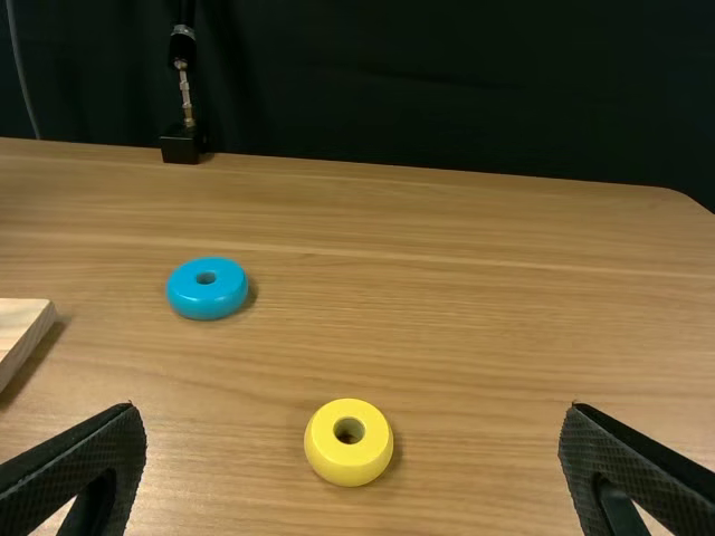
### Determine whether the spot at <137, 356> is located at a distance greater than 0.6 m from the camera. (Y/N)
N.

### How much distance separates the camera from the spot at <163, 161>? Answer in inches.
22.3 in.

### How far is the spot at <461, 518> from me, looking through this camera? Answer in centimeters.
22.2 cm.

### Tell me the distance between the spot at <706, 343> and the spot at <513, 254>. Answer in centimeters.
17.2 cm.

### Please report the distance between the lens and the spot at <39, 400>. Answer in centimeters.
26.3 cm.

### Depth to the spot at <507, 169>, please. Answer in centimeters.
70.5 cm.

